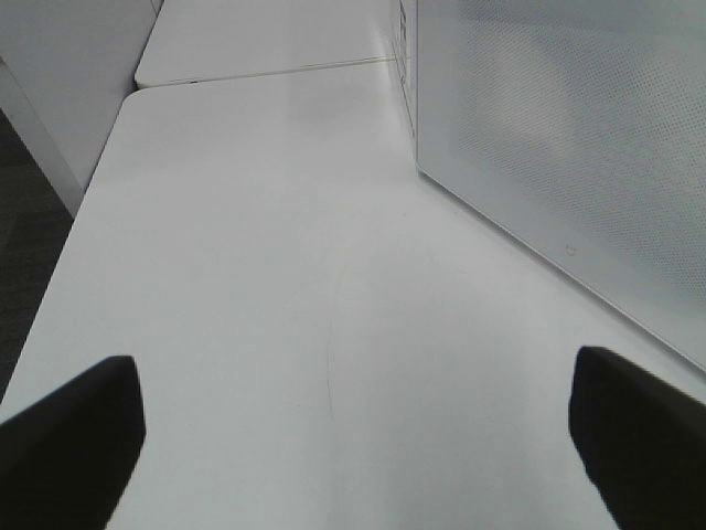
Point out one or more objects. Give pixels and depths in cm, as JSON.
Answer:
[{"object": "microwave door", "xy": [573, 133], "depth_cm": 36.3}]

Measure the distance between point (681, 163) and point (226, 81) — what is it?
55.3 cm

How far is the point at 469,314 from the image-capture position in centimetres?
43.2

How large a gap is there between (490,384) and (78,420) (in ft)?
1.107

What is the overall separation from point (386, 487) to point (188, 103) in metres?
0.522

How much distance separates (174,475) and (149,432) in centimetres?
4.0

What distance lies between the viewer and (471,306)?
1.433 ft

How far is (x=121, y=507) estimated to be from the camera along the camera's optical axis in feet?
1.183

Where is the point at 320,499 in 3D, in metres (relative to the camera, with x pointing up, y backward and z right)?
(-0.165, -0.350, -0.019)

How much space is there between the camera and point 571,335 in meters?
0.411

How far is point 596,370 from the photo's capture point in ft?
0.357

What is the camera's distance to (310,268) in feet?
1.579

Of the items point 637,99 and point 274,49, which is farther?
point 274,49

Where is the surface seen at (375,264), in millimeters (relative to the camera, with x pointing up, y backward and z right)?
(-21, -477, 22)

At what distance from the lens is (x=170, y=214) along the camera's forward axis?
21.59 inches

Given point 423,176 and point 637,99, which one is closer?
point 637,99

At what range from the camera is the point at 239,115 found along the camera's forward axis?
654mm

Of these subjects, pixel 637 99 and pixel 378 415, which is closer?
pixel 637 99
